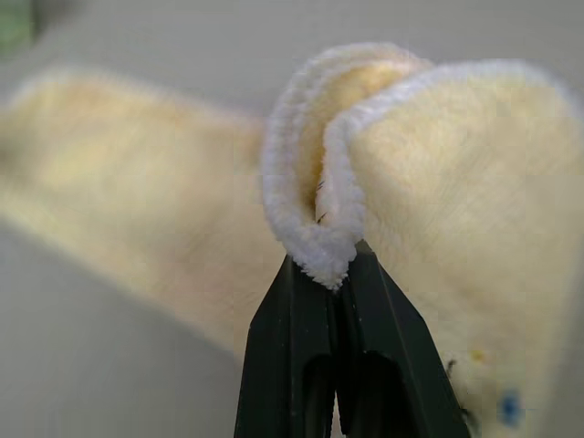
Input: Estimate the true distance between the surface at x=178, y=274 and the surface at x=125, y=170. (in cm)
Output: ~8.2 centimetres
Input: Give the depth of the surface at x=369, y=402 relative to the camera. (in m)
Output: ~0.063 metres
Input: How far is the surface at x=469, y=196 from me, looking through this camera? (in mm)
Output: ~113 millimetres
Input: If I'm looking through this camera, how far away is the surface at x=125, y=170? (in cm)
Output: ~22.0 centimetres
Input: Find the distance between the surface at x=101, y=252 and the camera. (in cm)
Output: ~19.8 centimetres
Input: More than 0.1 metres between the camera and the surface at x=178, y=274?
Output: yes
